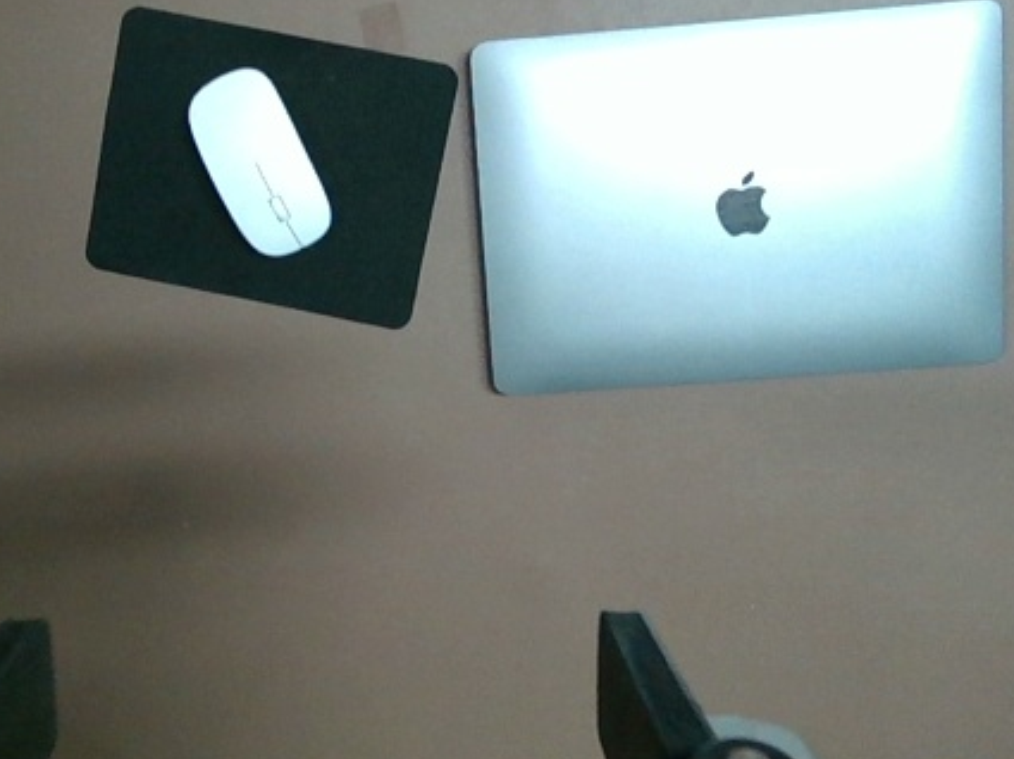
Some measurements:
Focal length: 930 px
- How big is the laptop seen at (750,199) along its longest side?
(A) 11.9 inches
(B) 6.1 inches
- A
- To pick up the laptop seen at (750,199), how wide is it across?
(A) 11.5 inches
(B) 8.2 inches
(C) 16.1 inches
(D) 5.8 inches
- B
